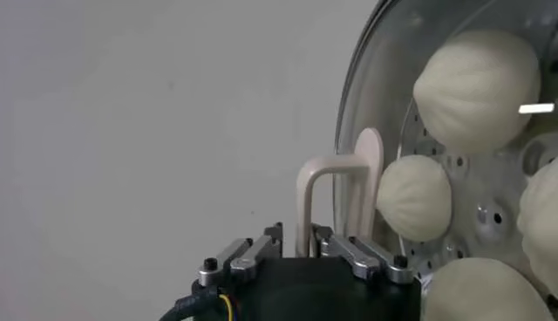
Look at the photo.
Query: Distance from camera to the spot at pixel (x=199, y=71) minus distance to the spot at pixel (x=402, y=103): what is it? In cm, please.
Result: roughly 21.3 centimetres
Query: What's the depth of the spot at pixel (x=488, y=115) in this frame? In cm, please.
Result: roughly 16.3 centimetres
Query: What's the camera depth reading for the spot at pixel (x=282, y=25)? In cm, please.
Result: roughly 50.2 centimetres
Query: How far apart, point to point, are the spot at pixel (x=402, y=103) and the spot at pixel (x=541, y=182)? In cm, please.
Result: roughly 17.2 centimetres
